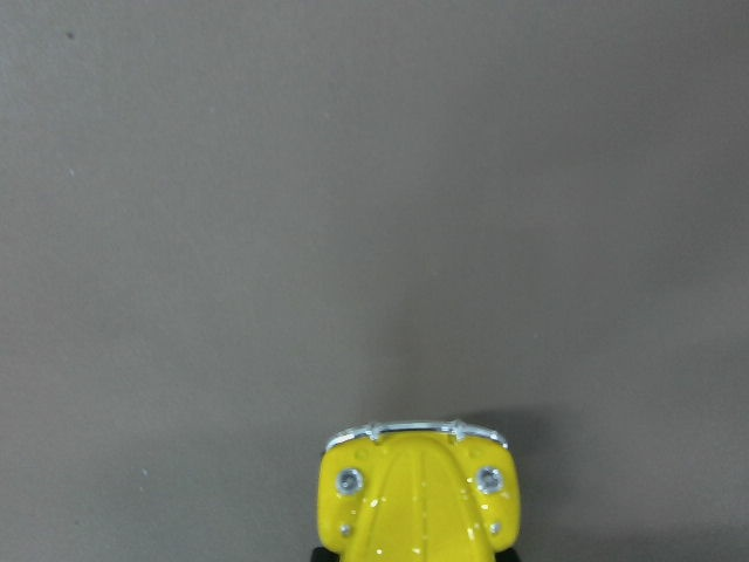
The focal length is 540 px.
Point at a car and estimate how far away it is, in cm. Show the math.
Position in the image: (412, 491)
Endpoints: (318, 491), (519, 491)
Apparent size = 519 - 318 = 201 px
Physical size ≈ 4.8 cm
Depth = focal length * physical size / apparent size = 540 * 4.8 / 201 = 12.9 cm
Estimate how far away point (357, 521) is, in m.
0.123
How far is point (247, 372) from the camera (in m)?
0.171
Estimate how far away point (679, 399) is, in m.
0.177
